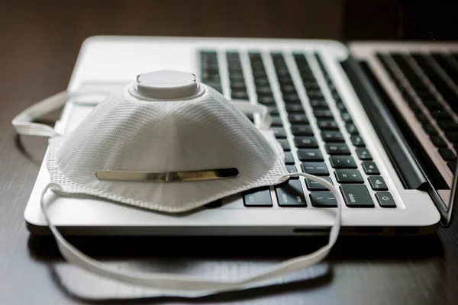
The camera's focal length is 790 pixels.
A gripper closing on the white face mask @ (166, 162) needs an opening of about 4.5 inches.
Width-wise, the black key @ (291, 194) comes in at 0.6 inches.
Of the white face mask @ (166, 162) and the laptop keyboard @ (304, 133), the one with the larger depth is the laptop keyboard.
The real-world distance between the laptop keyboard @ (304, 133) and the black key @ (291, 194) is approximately 3.4 inches.
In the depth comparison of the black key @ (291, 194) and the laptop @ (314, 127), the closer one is the black key.
